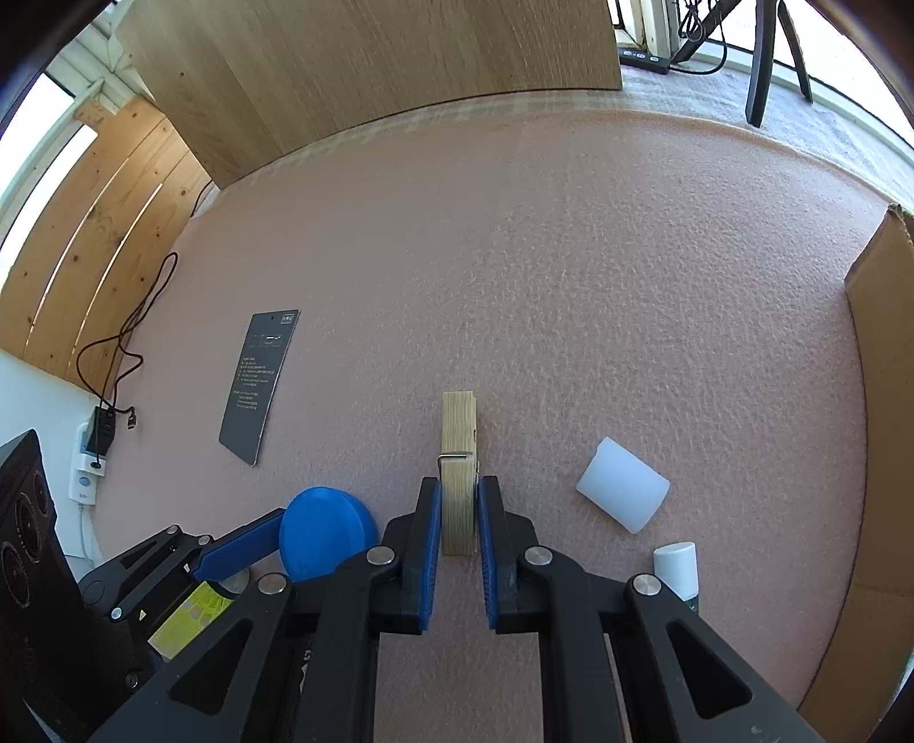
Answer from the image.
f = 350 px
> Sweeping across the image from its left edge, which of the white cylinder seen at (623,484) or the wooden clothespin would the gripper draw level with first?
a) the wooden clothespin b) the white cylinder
a)
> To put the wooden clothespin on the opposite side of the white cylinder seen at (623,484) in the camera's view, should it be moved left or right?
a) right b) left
a)
